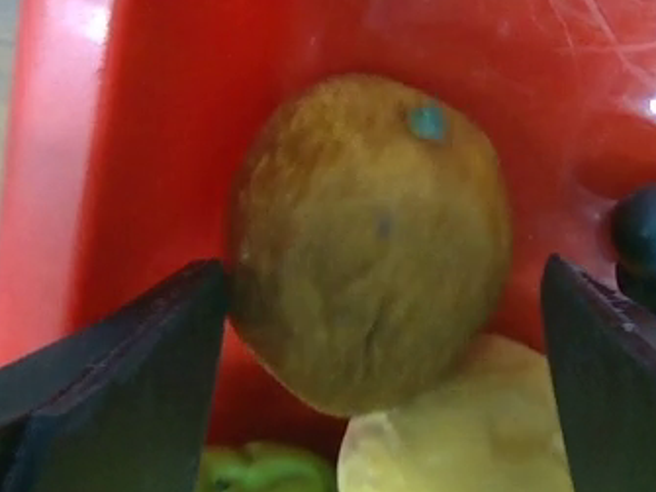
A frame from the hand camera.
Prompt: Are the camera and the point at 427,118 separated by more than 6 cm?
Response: Yes

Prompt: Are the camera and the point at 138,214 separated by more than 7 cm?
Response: Yes

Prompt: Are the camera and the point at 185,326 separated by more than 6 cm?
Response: Yes

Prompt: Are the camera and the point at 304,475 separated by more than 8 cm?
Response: Yes

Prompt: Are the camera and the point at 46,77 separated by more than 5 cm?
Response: Yes

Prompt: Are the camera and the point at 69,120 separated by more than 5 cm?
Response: Yes

